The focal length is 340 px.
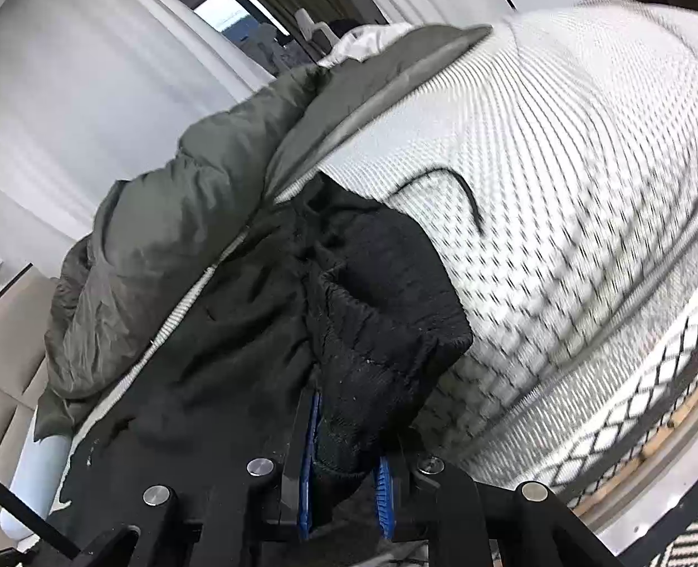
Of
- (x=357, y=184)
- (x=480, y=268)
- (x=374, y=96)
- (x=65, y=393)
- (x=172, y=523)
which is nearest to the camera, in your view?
(x=172, y=523)

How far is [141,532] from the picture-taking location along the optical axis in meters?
0.046

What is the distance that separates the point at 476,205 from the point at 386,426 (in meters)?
0.156

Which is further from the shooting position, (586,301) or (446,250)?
(446,250)

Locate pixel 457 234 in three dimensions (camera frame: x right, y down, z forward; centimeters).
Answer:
(6.2, -2.9, 18.8)

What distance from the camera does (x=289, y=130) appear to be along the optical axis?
68.7 centimetres

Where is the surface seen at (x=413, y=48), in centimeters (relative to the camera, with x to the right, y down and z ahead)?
(12.5, -45.7, 53.7)

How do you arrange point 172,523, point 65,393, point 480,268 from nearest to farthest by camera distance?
point 172,523
point 480,268
point 65,393

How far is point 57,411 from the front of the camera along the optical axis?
2.414 ft

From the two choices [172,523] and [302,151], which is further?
[302,151]

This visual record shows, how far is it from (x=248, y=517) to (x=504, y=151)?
0.819 feet

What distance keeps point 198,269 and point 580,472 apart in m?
0.706

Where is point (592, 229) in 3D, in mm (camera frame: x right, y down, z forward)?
(115, -28, 130)

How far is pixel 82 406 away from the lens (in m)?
0.750

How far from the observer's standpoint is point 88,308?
0.736m

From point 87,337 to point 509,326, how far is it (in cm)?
98.1

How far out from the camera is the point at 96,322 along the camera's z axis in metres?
0.717

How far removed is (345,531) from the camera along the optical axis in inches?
5.92

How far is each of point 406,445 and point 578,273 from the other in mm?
111

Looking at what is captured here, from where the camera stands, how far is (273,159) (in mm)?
655

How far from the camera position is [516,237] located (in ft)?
0.510

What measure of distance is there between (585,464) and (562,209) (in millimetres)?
123

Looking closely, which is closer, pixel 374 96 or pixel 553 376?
pixel 553 376
